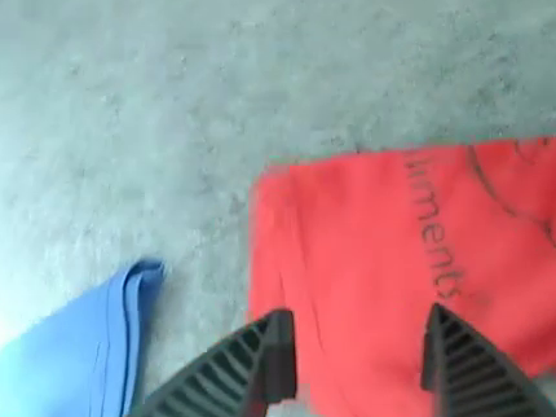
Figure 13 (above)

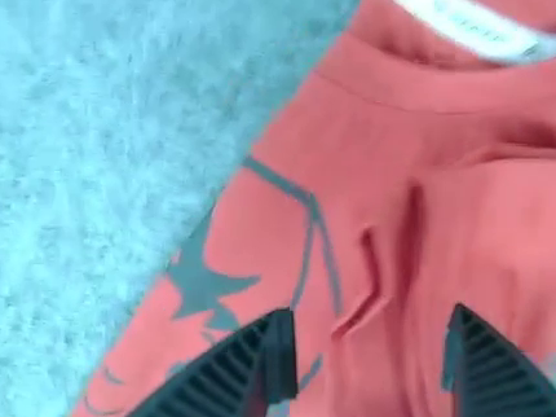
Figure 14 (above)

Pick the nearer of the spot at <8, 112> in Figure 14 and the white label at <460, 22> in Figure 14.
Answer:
white label at <460, 22> in Figure 14
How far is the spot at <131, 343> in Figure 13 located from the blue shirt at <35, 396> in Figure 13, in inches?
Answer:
2.4
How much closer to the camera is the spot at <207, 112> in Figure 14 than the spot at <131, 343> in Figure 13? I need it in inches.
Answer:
3.7
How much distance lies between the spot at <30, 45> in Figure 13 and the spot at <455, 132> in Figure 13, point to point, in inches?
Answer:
10.5
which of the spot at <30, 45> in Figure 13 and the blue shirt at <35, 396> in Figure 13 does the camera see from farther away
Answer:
spot at <30, 45> in Figure 13
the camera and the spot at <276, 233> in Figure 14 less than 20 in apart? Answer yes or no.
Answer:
yes
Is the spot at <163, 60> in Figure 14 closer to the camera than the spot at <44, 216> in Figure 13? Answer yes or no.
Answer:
yes
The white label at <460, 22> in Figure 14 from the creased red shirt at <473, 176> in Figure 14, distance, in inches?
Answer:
2.2
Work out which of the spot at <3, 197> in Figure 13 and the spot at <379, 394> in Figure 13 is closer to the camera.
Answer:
spot at <379, 394> in Figure 13
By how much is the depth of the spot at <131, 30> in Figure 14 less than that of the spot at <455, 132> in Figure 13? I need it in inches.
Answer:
3.5
